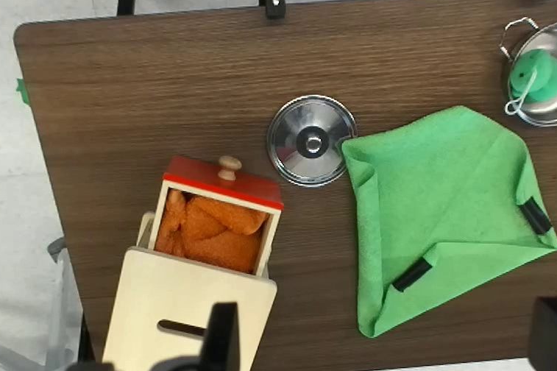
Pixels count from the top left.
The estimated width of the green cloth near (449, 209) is 0.210 m.
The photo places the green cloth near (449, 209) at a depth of 0.618 m.
